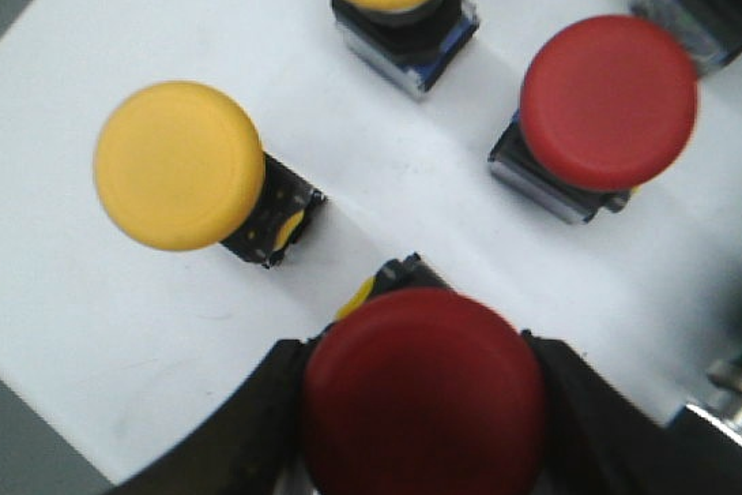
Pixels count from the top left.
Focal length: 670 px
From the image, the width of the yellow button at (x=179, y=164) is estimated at 1.5 inches.
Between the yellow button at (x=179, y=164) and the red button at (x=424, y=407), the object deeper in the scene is the yellow button.
